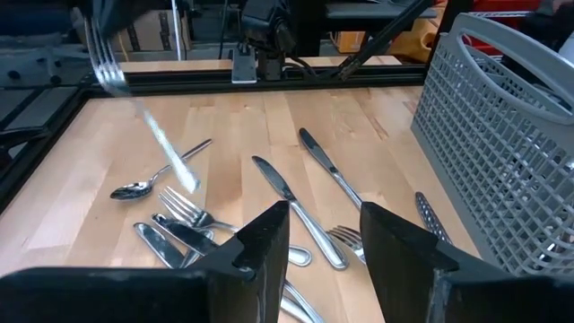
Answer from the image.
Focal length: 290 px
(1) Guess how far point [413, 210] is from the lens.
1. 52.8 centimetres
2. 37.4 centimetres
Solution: 2.
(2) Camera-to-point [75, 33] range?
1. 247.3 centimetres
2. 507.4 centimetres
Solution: 1.
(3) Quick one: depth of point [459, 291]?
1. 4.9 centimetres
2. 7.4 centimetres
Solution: 1.
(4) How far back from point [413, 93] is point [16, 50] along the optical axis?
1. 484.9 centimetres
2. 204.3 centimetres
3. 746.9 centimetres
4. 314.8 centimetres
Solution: 2.
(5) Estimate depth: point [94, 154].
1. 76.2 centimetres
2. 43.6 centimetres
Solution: 2.
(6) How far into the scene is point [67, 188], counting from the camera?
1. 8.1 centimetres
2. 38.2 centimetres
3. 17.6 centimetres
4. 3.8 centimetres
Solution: 2.
